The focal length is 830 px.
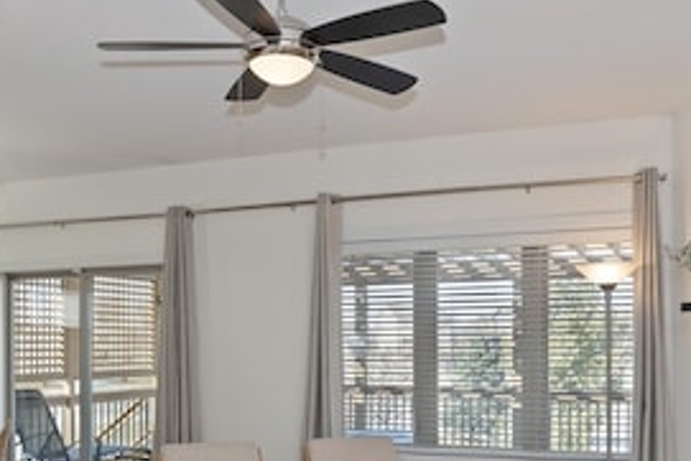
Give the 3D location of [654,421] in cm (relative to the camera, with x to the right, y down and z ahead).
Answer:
(184, 114, 474)

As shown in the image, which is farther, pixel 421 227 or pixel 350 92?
pixel 421 227

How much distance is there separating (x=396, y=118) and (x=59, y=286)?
346 cm

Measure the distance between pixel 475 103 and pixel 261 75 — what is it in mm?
2305

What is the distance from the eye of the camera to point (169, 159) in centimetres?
647

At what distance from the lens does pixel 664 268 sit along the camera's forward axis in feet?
16.5

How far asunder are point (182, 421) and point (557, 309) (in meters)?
2.86

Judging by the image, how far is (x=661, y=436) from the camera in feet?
15.5

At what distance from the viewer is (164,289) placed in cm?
634

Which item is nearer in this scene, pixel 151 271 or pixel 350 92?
pixel 350 92

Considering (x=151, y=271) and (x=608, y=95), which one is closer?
(x=608, y=95)

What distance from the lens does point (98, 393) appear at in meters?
6.79

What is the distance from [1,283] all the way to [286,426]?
3.00 metres

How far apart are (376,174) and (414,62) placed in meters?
1.70

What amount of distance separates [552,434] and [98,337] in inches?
149

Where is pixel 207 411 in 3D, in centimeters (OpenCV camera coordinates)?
(-106, 140, 626)

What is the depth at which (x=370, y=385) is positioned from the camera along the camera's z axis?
5901mm

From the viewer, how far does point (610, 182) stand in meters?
5.23

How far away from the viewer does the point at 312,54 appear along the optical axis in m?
2.95

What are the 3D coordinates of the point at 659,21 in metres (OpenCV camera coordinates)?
(1.40, -0.91, 3.80)

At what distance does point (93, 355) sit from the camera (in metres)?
6.81
